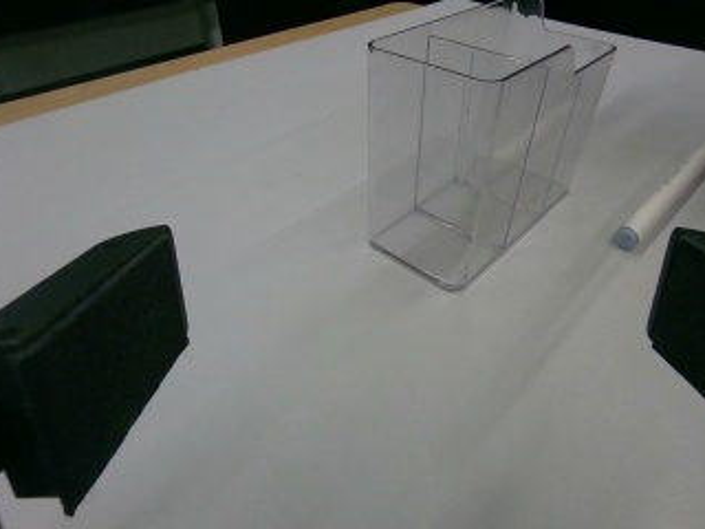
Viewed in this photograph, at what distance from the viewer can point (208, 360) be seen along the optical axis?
8.07 inches

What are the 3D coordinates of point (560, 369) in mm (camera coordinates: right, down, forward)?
(87, 44, 194)

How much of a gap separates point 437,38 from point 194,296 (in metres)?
0.17

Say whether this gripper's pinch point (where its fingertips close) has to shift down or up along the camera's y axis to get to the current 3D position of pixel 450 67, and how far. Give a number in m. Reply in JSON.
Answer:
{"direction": "up", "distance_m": 0.099}

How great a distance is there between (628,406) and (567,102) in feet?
0.45

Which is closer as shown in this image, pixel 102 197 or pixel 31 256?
pixel 31 256

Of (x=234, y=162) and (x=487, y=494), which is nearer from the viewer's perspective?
(x=487, y=494)

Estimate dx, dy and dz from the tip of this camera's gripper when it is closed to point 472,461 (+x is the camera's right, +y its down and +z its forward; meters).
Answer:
(0.026, 0.068, 0.056)

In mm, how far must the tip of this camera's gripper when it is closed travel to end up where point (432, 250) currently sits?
120

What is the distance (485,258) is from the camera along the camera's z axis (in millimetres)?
234

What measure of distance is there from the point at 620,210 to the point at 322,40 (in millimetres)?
381

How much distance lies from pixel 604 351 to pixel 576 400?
0.03 meters

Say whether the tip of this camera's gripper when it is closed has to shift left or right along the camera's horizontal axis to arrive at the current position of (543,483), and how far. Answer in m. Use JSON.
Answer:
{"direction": "right", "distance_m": 0.049}

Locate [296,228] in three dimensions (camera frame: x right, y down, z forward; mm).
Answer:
(-31, -20, 273)

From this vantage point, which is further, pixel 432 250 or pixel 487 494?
pixel 432 250

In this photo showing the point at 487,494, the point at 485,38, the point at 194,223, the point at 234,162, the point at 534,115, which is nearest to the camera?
the point at 487,494

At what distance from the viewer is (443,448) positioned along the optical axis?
0.560 feet

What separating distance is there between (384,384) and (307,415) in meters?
0.03

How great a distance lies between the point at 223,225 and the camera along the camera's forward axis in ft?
0.91

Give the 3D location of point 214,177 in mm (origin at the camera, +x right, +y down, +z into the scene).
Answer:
(-89, -57, 317)

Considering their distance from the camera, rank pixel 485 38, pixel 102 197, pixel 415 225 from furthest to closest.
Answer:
pixel 102 197 → pixel 485 38 → pixel 415 225

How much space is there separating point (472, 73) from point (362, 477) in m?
0.20

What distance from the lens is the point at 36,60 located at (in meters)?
1.51

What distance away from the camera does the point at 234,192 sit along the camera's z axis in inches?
11.92

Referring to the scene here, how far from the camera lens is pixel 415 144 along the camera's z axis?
0.20 meters

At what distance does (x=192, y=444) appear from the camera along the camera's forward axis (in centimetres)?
17.7

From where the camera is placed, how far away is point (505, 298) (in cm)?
22.6
